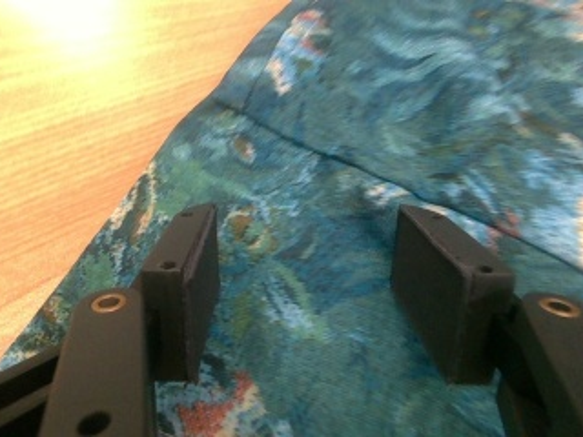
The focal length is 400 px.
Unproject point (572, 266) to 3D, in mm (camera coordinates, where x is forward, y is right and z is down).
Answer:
(101, 70, 12)

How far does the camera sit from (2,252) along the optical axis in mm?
100

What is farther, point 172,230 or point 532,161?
point 532,161

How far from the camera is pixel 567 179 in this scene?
113 mm

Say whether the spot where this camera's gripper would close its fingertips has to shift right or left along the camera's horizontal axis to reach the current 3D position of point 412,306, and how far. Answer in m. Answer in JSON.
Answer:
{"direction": "right", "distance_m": 0.022}

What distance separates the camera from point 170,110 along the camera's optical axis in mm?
133

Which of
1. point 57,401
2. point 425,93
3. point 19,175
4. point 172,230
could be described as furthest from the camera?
point 425,93

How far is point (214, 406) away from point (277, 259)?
3.5 centimetres

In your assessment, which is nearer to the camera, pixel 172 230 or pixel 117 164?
pixel 172 230

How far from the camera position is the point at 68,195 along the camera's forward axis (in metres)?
0.111

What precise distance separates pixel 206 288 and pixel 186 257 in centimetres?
1.2

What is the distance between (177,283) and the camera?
0.069 metres

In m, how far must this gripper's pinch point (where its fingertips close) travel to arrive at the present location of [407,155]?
0.039

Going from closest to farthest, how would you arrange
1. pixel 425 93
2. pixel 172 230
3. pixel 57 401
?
pixel 57 401 < pixel 172 230 < pixel 425 93

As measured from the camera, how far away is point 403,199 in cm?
10.5

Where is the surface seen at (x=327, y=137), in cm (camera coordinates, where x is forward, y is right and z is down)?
(12.0, 1.1, -2.5)

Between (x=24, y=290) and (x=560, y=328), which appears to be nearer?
(x=560, y=328)

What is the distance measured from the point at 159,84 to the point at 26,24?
0.058 m

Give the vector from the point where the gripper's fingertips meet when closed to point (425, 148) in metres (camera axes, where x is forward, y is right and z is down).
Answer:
(0.007, 0.035, -0.027)

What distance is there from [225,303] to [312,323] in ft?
0.068

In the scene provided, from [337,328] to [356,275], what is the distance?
14mm

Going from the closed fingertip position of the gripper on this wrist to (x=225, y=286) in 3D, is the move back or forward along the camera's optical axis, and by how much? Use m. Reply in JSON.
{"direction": "back", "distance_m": 0.019}

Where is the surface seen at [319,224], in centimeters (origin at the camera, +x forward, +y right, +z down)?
(10.1, 0.7, 0.2)

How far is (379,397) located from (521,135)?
0.293 feet

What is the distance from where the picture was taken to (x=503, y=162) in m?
0.116

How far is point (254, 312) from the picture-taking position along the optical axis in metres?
0.091

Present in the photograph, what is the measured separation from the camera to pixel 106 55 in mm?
141
